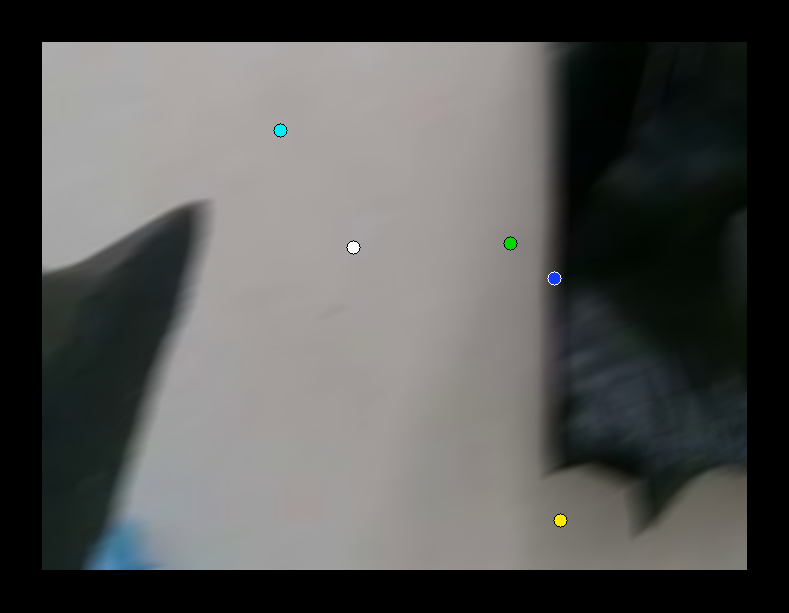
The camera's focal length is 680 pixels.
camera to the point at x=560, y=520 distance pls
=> 22.9 inches
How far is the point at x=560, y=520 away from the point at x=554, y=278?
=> 6.4 inches
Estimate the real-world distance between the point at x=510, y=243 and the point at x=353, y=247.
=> 4.9 inches
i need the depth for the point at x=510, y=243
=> 21.2 inches
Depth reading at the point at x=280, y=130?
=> 21.0 inches
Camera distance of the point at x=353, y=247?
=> 21.6 inches
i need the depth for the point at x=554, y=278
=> 20.6 inches
